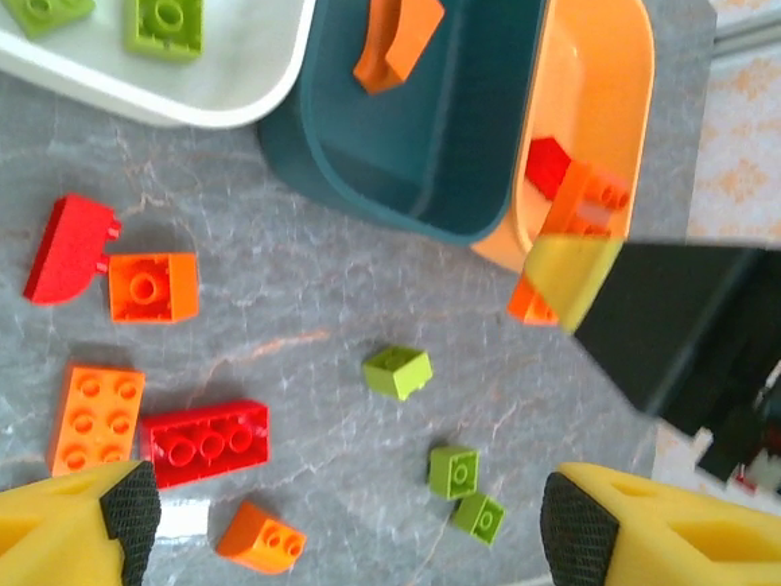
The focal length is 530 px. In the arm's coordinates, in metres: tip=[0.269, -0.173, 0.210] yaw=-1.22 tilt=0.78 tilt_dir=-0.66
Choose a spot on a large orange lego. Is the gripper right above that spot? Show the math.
Large orange lego: pixel (100, 404)
Where the gripper would land: (82, 347)
Gap right in the picture: about 0.002 m
Gap up in the picture: about -0.024 m
Picture right, in the arm's axes = (cos(yaw), sin(yaw)) = (cos(-1.22), sin(-1.22)) = (0.344, -0.939)
Picture up, in the arm's axes = (-sin(yaw), cos(yaw)) = (0.939, 0.344)
Move = gap right * picture right + gap up * picture up = 0.002 * (0.344, -0.939) + (-0.024) * (0.939, 0.344) = (-0.022, -0.010) m
New position = tip + move = (0.269, -0.173) + (-0.022, -0.010) = (0.247, -0.183) m
Length of the move = sqrt((-0.022)^2 + (-0.010)^2) = 0.024 m
Lined up (within 0.02 m)? 0.024 >= 0.02, so no
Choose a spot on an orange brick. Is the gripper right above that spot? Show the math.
Orange brick: pixel (151, 286)
Where the gripper would land: (82, 347)
Gap right in the picture: about 0.026 m
Gap up in the picture: about 0.029 m
Picture right, in the arm's axes = (cos(yaw), sin(yaw)) = (cos(-1.22), sin(-1.22)) = (0.344, -0.939)
Picture up, in the arm's axes = (-sin(yaw), cos(yaw)) = (0.939, 0.344)
Move = gap right * picture right + gap up * picture up = 0.026 * (0.344, -0.939) + 0.029 * (0.939, 0.344) = (0.036, -0.014) m
New position = tip + move = (0.269, -0.173) + (0.036, -0.014) = (0.305, -0.187) m
Length of the move = sqrt(0.036^2 + (-0.014)^2) = 0.039 m
Lined up (within 0.02 m)? 0.039 >= 0.02, so no
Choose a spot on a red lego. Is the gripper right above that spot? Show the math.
Red lego: pixel (78, 228)
Where the gripper would land: (82, 347)
Gap right in the picture: about -0.006 m
Gap up in the picture: about 0.054 m
Picture right, in the arm's axes = (cos(yaw), sin(yaw)) = (cos(-1.22), sin(-1.22)) = (0.344, -0.939)
Picture up, in the arm's axes = (-sin(yaw), cos(yaw)) = (0.939, 0.344)
Move = gap right * picture right + gap up * picture up = -0.006 * (0.344, -0.939) + 0.054 * (0.939, 0.344) = (0.049, 0.024) m
New position = tip + move = (0.269, -0.173) + (0.049, 0.024) = (0.318, -0.149) m
Length of the move = sqrt(0.049^2 + 0.024^2) = 0.055 m
Lined up (within 0.02 m)? 0.055 >= 0.02, so no
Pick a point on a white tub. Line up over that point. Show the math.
White tub: pixel (259, 6)
Where the gripper would land: (82, 347)
Gap right in the picture: about 0.085 m
Gap up in the picture: about 0.169 m
Picture right, in the arm's axes = (cos(yaw), sin(yaw)) = (cos(-1.22), sin(-1.22)) = (0.344, -0.939)
Picture up, in the arm's axes = (-sin(yaw), cos(yaw)) = (0.939, 0.344)
Move = gap right * picture right + gap up * picture up = 0.085 * (0.344, -0.939) + 0.169 * (0.939, 0.344) = (0.188, -0.022) m
New position = tip + move = (0.269, -0.173) + (0.188, -0.022) = (0.457, -0.195) m
Length of the move = sqrt(0.188^2 + (-0.022)^2) = 0.189 m
Lined up before moving (within 0.02 m)? 0.189 >= 0.02, so no
